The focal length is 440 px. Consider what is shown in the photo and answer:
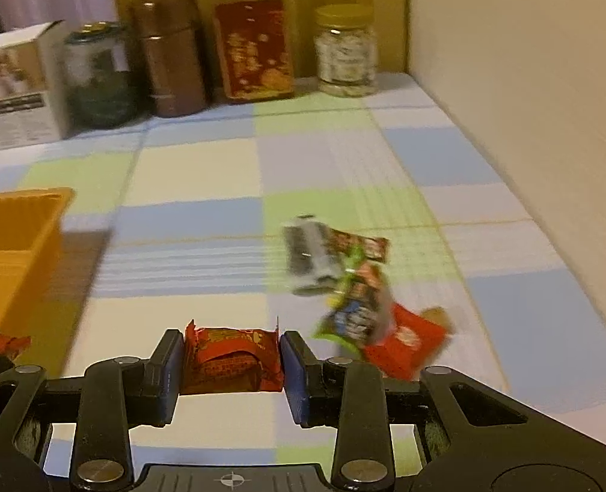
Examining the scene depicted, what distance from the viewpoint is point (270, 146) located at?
1.923ft

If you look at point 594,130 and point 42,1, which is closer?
point 594,130

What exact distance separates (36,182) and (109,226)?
0.19 meters

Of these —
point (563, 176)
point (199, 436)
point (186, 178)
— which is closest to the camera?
point (199, 436)

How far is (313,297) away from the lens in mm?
383

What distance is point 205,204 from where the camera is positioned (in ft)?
1.61

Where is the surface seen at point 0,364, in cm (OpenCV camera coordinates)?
(-12.2, 5.1, 15.0)

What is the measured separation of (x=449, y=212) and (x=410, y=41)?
1.447ft

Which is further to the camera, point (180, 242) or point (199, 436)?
point (180, 242)

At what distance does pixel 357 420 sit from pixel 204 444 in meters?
0.24

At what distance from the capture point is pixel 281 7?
602mm

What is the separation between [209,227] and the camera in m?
0.46

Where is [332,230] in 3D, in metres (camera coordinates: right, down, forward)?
(0.028, -0.014, 0.431)

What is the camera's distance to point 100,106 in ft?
2.10

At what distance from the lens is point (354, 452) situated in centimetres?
6.6

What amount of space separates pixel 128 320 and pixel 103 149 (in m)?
0.36

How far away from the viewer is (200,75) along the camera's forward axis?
66.1cm

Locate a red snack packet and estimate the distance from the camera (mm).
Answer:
[233, 357], 132 mm
